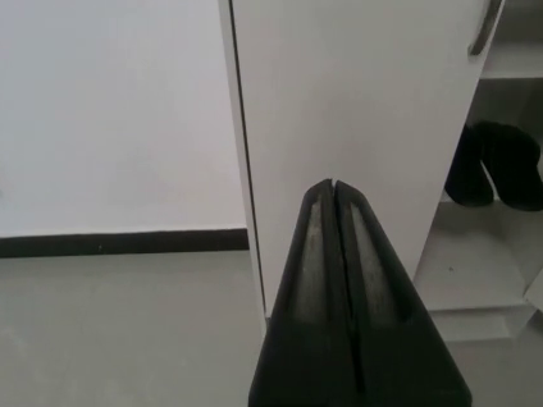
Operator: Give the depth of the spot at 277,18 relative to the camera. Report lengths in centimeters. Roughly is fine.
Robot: Depth: 34 cm.
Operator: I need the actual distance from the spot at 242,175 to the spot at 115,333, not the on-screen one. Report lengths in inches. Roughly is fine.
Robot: Around 21 in, point to point.
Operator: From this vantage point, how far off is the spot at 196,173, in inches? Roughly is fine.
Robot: Roughly 32 in.
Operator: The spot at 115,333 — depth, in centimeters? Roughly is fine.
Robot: About 83 cm from the camera.
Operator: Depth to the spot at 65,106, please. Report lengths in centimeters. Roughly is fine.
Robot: The depth is 71 cm.
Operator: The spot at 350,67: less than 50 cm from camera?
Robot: yep
